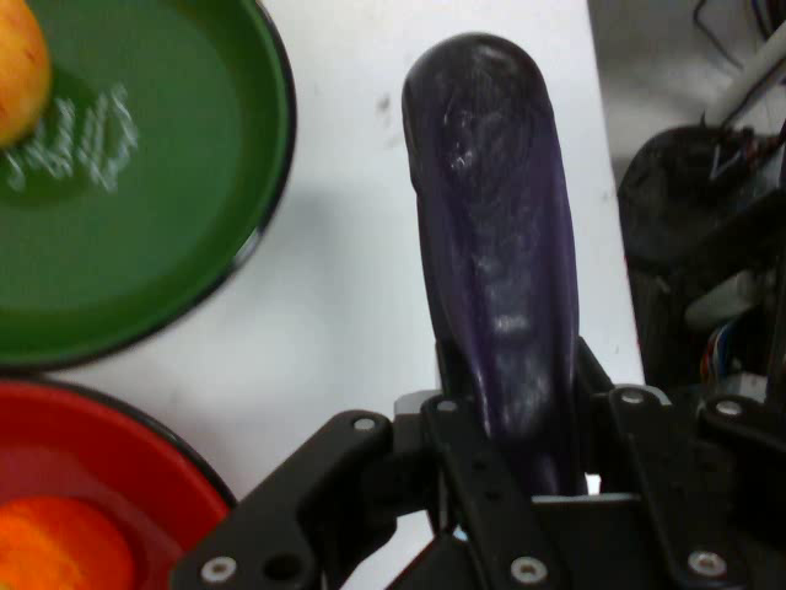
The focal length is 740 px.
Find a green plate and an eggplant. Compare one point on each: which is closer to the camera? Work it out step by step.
Green plate: at (161, 198), depth ~ 34.6 cm
Eggplant: at (498, 246), depth ~ 17.6 cm
Depths: 17.6 < 34.6
Closer: eggplant
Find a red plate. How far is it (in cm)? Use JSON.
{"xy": [86, 444], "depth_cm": 29.2}
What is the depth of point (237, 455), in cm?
32.7
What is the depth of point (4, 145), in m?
0.34
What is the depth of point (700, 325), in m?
0.75
